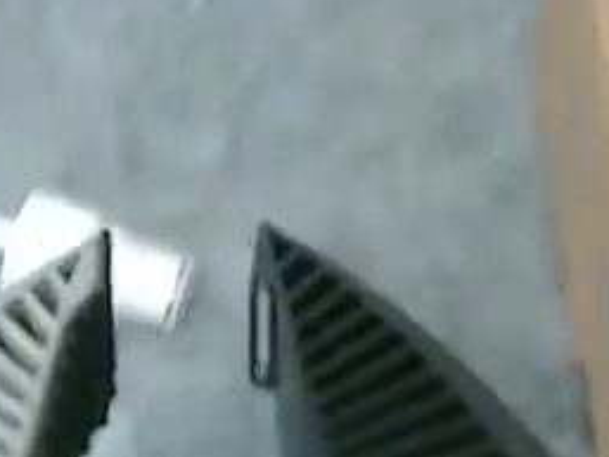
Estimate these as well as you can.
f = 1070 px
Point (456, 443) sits 0.097m from the camera.
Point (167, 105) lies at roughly 0.320m from the camera.
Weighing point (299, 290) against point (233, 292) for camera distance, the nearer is point (299, 290).
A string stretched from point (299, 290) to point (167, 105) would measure 0.210m.
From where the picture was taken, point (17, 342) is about 0.106m away.
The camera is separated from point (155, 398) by 0.261m.
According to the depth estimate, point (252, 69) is 0.327m from the camera.
